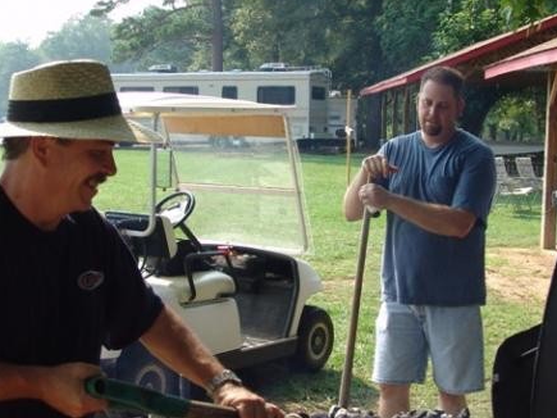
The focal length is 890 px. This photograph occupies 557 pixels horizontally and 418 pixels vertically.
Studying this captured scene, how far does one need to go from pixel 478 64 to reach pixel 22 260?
732 inches

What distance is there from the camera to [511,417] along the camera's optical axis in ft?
7.49

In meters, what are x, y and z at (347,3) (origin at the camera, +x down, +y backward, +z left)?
(-7.83, -33.80, -2.63)

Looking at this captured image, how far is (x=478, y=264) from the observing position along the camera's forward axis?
395cm

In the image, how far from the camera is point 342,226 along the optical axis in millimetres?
13901

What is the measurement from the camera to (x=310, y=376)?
21.2ft

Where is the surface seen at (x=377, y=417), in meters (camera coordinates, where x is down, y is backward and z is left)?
(0.84, -3.62, -0.40)

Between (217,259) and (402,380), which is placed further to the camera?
(217,259)

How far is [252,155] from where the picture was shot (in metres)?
6.31

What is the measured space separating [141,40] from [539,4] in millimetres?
32630

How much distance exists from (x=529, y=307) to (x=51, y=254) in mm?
7405

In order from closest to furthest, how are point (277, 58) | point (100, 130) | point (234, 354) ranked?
point (100, 130)
point (234, 354)
point (277, 58)

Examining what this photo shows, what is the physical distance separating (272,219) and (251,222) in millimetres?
164

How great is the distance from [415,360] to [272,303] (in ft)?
8.10

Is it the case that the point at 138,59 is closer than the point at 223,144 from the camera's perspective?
No

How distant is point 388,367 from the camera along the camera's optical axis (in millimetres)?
4018

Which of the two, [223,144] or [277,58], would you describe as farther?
[277,58]

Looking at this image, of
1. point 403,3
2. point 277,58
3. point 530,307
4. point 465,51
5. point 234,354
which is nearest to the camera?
point 234,354

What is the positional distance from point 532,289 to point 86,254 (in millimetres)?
8260

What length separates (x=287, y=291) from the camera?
6.36 metres

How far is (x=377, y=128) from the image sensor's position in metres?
35.4

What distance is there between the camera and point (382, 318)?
408 centimetres

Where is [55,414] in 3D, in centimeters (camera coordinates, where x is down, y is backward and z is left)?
(48, -205, 52)
